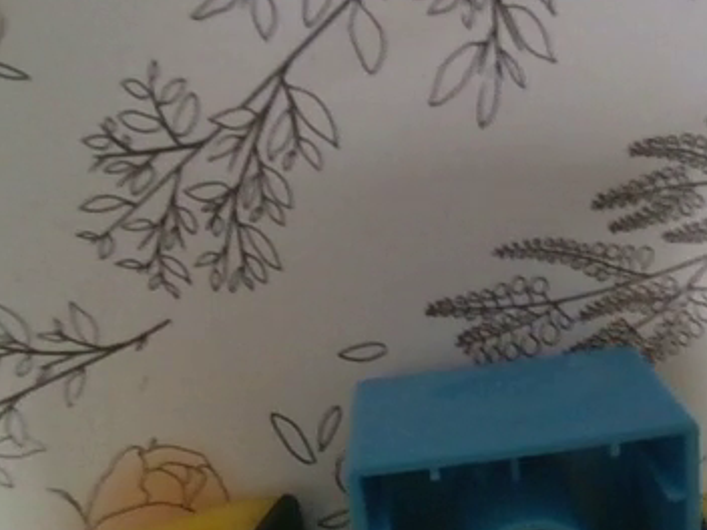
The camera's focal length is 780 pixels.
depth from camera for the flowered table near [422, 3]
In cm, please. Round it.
8
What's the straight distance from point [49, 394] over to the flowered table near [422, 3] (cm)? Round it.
6
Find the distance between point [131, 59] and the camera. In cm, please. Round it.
8
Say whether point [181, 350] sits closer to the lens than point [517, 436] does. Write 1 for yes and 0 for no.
0
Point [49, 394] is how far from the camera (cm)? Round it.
9
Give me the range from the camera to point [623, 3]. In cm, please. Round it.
8
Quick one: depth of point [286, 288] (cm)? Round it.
9
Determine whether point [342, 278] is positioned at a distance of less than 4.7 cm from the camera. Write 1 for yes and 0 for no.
0
